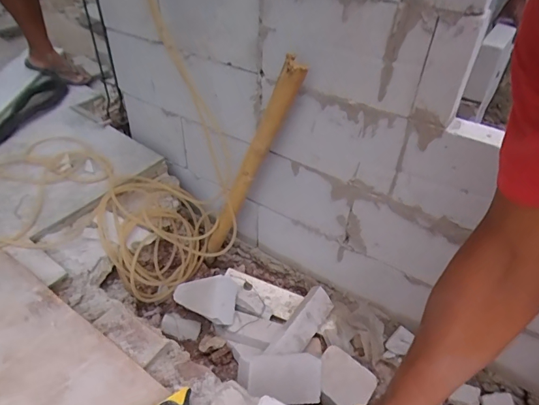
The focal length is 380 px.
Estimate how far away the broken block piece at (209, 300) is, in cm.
105.8
